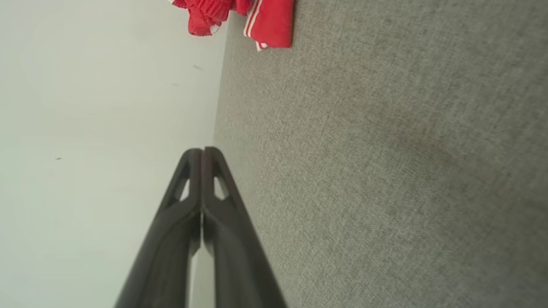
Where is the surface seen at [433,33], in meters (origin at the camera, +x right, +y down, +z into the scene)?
(0.057, -0.044, 0.129)

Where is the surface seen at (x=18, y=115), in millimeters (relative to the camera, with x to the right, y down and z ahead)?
(-407, -62, 462)

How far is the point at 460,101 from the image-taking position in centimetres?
11.9

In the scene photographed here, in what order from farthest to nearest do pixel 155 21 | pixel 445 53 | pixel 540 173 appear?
pixel 155 21
pixel 445 53
pixel 540 173

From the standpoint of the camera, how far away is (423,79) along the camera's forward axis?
0.135 m

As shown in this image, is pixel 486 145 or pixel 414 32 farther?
pixel 414 32

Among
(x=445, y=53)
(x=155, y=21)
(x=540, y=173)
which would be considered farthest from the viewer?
(x=155, y=21)

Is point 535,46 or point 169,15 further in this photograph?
point 169,15

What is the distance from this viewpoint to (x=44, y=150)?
1.612 ft

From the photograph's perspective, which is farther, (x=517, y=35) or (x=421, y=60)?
(x=421, y=60)

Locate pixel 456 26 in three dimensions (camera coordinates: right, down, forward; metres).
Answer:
(0.060, -0.043, 0.120)

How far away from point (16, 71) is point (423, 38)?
552 mm

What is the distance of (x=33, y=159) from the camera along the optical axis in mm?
491

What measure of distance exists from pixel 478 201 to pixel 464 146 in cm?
1.8

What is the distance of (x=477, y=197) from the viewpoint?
0.381ft

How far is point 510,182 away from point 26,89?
58.2 centimetres

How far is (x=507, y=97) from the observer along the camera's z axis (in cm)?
10.7

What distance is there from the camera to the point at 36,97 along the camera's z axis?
18.23 inches

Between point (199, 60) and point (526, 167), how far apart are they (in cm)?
49.2

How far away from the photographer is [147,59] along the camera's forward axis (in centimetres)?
49.9

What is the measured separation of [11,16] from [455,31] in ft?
1.828

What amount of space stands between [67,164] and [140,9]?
28.5 centimetres

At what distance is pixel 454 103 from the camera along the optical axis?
0.398 ft
